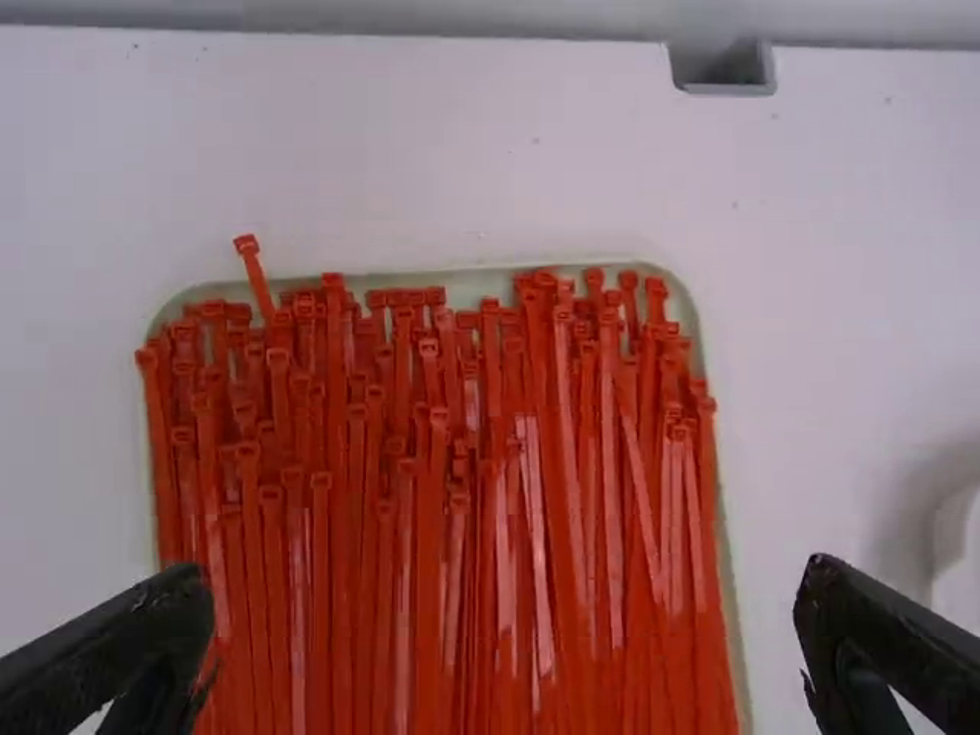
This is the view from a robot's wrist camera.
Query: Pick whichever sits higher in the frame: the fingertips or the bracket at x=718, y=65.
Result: the bracket at x=718, y=65
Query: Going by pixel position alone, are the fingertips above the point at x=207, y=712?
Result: yes
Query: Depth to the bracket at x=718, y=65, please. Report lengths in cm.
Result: 36.5 cm
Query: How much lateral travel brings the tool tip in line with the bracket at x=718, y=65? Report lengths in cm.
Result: right 13.2 cm
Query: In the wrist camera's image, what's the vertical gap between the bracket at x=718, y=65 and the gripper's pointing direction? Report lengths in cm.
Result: up 8.2 cm
